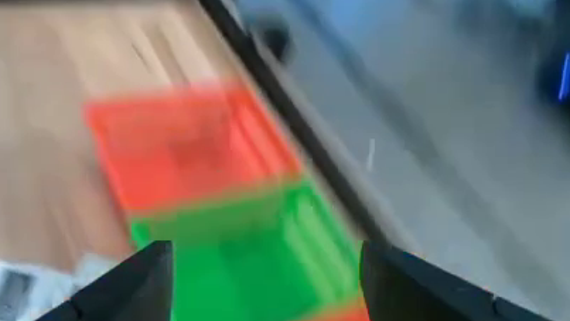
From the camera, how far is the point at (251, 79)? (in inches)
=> Roughly 20.4 in.
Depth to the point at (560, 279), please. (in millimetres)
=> Estimated at 1729 mm.
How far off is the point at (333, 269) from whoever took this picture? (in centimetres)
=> It's roughly 35.9 cm from the lens.
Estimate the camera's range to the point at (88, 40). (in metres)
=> Somewhere near 0.468 m.
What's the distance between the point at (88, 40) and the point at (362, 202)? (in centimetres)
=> ~32.6 cm
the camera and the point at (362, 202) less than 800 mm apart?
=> Yes.
